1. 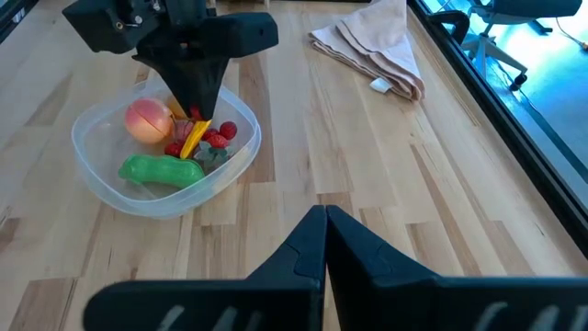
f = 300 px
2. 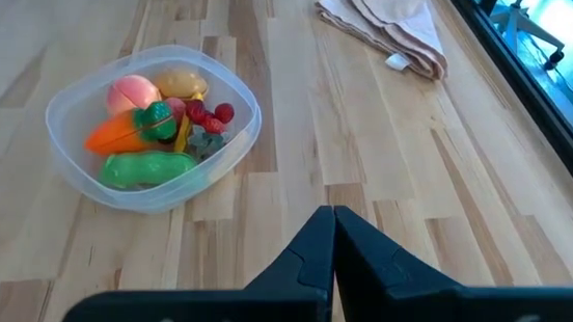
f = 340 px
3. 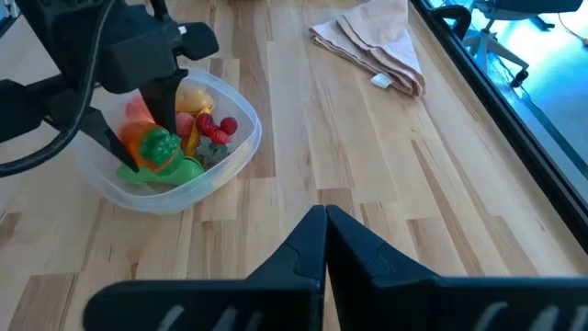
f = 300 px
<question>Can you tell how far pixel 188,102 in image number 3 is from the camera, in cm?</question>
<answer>~34.2 centimetres</answer>
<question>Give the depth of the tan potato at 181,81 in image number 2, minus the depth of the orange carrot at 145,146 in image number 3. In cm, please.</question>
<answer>7.5 centimetres</answer>
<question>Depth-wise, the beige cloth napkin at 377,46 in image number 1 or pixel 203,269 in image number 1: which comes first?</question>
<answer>Pixel 203,269 in image number 1</answer>
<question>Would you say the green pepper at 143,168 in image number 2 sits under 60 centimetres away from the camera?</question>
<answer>Yes</answer>
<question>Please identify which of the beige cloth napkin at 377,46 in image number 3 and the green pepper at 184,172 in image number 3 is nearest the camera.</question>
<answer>The green pepper</answer>
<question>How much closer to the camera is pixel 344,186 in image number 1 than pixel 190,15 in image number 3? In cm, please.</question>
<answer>18.8 centimetres</answer>
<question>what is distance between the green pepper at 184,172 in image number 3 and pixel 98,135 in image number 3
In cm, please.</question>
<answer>~8.7 centimetres</answer>
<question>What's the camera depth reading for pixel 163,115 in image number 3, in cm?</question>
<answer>~26.7 centimetres</answer>
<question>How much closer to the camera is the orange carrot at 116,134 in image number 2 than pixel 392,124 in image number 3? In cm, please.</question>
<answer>9.9 centimetres</answer>
